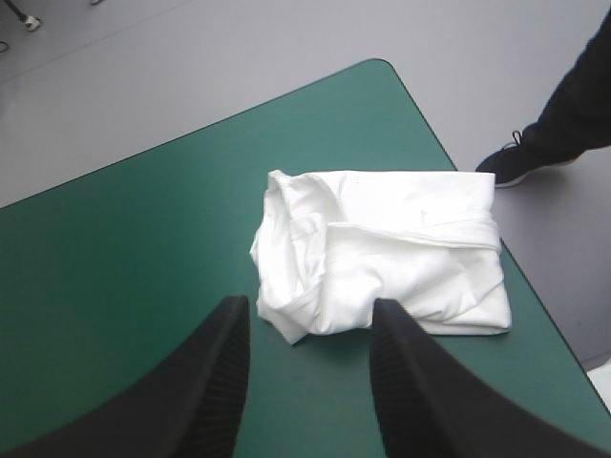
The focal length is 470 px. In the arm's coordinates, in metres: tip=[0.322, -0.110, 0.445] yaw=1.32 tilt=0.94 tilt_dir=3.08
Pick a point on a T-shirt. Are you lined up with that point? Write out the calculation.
T-shirt: pixel (383, 254)
Spot straight below the gripper: (400, 452)
Error right in the picture ≈ 0.002 m
Error up in the picture ≈ 0.173 m
Picture right, in the arm's axes = (cos(yaw), sin(yaw)) = (cos(1.32), sin(1.32)) = (0.248, 0.969)
Picture up, in the arm's axes = (-sin(yaw), cos(yaw)) = (-0.969, 0.248)
Move = error right × picture right + error up × picture up = 0.002 × (0.248, 0.969) + 0.173 × (-0.969, 0.248) = (-0.167, 0.045) m
Goal = tip + move = (0.322, -0.110) + (-0.167, 0.045) = (0.155, -0.065) m
Distance to move = √((-0.167)² + 0.045²) = 0.173 m
Lined up (within 0.02 m)? 0.173 ≥ 0.02, so no
